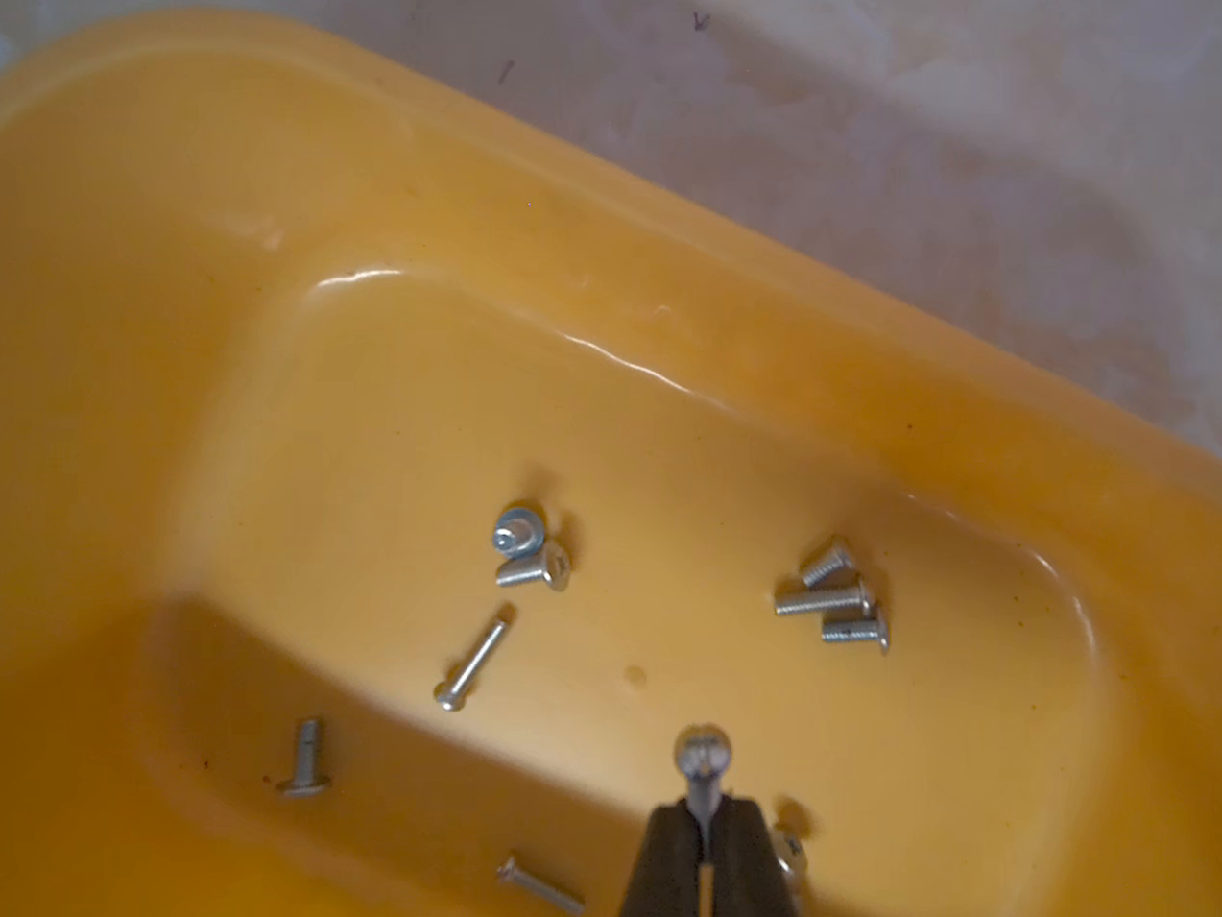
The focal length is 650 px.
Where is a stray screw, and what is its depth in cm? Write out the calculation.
Position in the image: (510, 870)
Edges: (502, 863), (579, 915)
Apparent span = sqrt((579 - 502)**2 + (915 - 863)**2) = 93 px
Physical span ~ 2.3 cm
Distance from the camera = focal length * physical span / apparent span = 650 * 2.3 / 93 = 16.1 cm
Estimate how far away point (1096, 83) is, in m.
0.16
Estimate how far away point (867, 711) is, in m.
0.16
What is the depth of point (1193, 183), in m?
0.16
